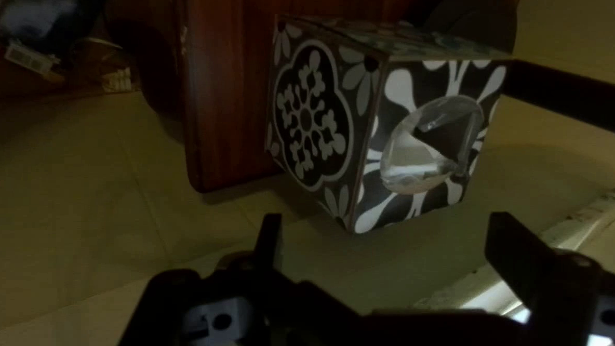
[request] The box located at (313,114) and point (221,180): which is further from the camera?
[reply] Looks like point (221,180).
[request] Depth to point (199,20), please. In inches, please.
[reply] Point (199,20) sits about 10.1 in away.
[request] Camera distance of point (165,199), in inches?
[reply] 16.8 in, roughly.
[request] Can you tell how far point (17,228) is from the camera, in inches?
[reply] Somewhere near 14.6 in.
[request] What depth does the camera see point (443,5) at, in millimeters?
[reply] Approximately 318 mm.
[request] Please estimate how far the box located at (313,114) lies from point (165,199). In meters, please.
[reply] Best guess: 0.248 m.
